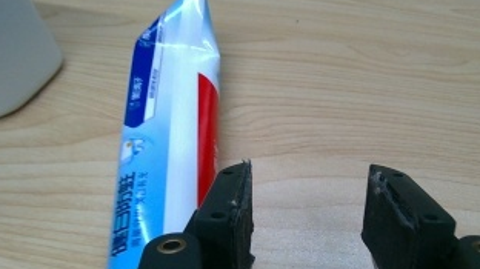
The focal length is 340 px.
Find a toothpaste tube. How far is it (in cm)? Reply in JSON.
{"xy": [168, 148], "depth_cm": 13.4}
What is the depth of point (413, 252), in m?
0.075
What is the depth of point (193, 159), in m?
0.136
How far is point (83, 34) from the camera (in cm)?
23.8
